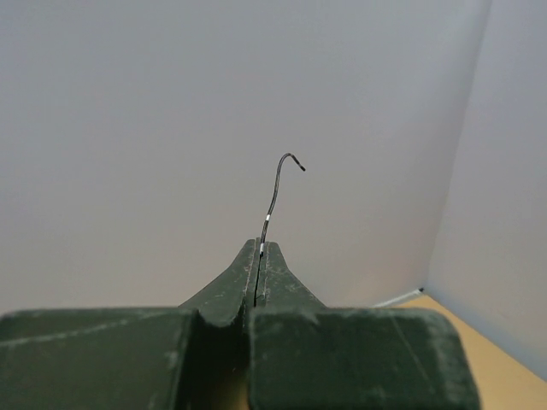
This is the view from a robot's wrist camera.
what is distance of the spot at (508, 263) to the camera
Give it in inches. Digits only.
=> 34.6
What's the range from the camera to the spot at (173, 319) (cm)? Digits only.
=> 3.4
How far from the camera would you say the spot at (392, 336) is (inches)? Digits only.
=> 1.3
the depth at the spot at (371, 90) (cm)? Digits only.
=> 74.0
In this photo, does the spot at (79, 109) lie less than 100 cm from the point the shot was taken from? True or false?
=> true
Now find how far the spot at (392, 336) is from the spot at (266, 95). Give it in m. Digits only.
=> 0.651
